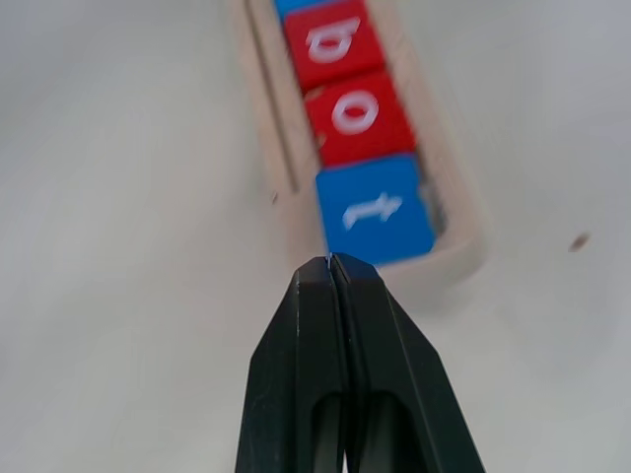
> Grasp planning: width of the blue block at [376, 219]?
1.2 in
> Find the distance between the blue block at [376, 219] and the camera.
4.5 in
